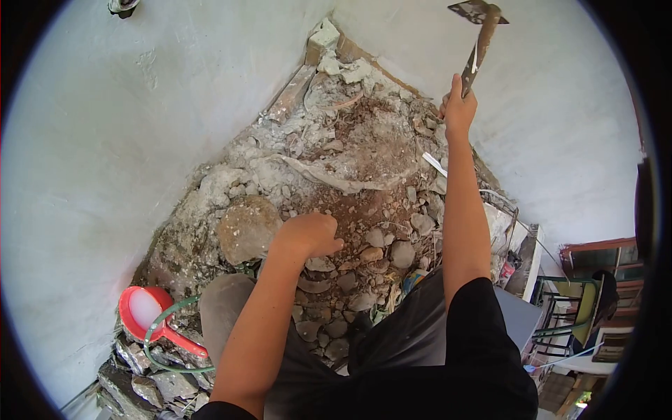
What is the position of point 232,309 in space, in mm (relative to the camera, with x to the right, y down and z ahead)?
(-131, 138, 264)

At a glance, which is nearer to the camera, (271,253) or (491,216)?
(271,253)

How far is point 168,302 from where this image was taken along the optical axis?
1.390ft

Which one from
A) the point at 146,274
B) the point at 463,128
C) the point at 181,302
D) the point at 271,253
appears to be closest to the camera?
the point at 271,253

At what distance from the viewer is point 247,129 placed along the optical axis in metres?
0.65

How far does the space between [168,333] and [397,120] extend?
89.7cm

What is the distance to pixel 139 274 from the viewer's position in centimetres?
44.6

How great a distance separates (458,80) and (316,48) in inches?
18.59

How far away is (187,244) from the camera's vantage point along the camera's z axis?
1.753 feet

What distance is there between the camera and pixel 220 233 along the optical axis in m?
0.51

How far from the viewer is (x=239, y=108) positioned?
52.3 centimetres

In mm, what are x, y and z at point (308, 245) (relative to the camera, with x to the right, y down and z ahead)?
(-19, 42, 271)

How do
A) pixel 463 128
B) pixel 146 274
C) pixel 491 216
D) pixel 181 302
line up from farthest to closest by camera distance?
pixel 491 216 > pixel 146 274 > pixel 181 302 > pixel 463 128

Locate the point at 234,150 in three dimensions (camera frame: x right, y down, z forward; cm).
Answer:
(-28.3, -19.5, 62.2)

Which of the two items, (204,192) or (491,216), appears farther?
(491,216)

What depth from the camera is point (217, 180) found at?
1.854ft

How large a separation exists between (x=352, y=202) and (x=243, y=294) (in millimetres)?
446

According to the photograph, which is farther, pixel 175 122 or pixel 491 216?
pixel 491 216

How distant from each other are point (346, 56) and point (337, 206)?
0.58 metres

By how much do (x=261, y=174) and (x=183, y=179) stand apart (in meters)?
0.23

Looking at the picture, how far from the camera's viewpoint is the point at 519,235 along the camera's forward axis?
69.8 centimetres

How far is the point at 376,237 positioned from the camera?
66.6cm

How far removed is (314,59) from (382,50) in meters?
0.24
